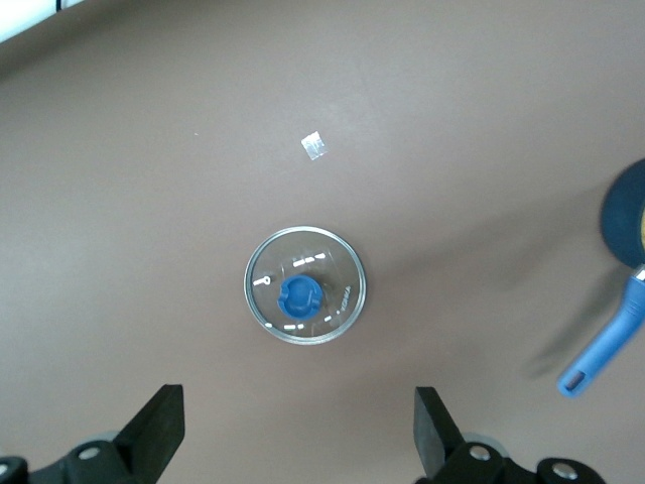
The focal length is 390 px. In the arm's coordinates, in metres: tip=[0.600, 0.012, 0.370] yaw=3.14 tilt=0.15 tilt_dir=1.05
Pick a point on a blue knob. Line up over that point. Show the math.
Blue knob: pixel (300, 292)
Spot straight below the gripper: (339, 230)
Offset right in the image ≈ -0.049 m
Offset up in the image ≈ -0.073 m
Image right, in the arm's axes = (cos(yaw), sin(yaw)) = (cos(3.14), sin(3.14)) = (-1.000, 0.002)
Image up, in the arm's axes = (-sin(yaw), cos(yaw)) = (-0.002, -1.000)
Move = offset right · image right + offset up · image up = -0.049 · (-1.000, 0.002) + (-0.073) · (-0.002, -1.000) = (0.049, 0.073) m
New position = tip + move = (0.600, 0.012) + (0.049, 0.073) = (0.649, 0.085) m
Length of the move = √(0.049² + 0.073²) = 0.088 m
Lined up already (within 0.02 m)? 0.088 ≥ 0.02, so no
